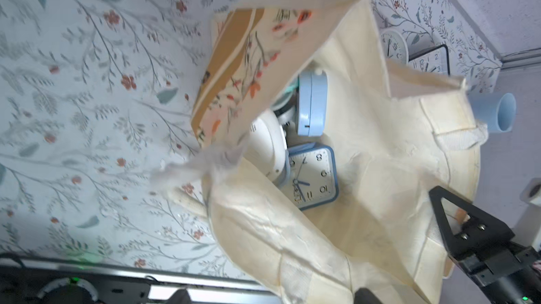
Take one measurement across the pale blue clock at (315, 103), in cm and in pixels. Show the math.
Actual size ≈ 4.0 cm
Opposite edges: (297, 102), (326, 104)
Size in the image = √((326 - 297)² + (104 - 102)²) = 29 px
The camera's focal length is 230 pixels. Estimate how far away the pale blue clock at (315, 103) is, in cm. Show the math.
Depth = focal length × actual size / size in the image = 230 × 4.0 / 29 = 31.7 cm
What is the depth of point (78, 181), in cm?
31.5
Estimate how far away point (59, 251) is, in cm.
31.7
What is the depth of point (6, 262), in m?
0.295
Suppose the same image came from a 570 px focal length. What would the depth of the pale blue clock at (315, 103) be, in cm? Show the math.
Depth = focal length × actual size / size in the image = 570 × 4.0 / 29 = 78.6 cm
